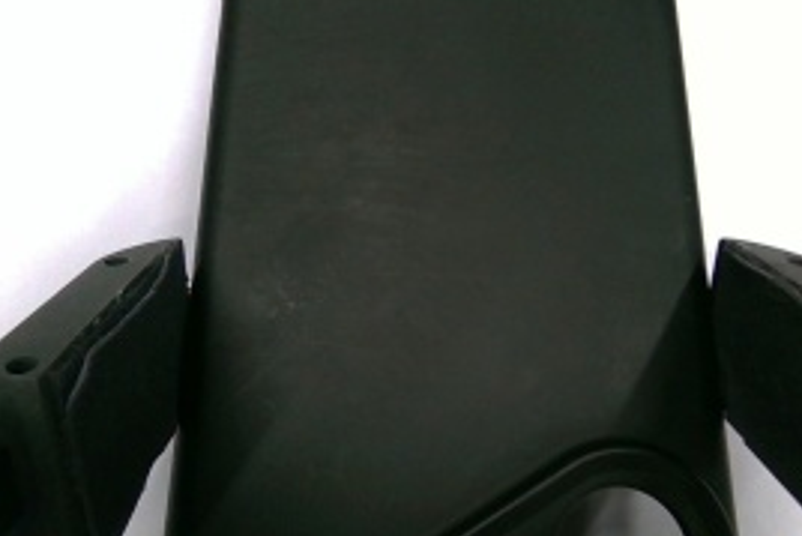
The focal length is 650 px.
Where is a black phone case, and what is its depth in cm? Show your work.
Position in the image: (453, 369)
Edge pixels: (196, 275), (704, 275)
Size in the image = 704 − 196 = 508 px
Real size ≈ 7.1 cm
Distance = focal length × real size / size in the image = 650 × 7.1 / 508 = 9.1 cm
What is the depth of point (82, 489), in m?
0.066
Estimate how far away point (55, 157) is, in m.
0.120
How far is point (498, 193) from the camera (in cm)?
9.2
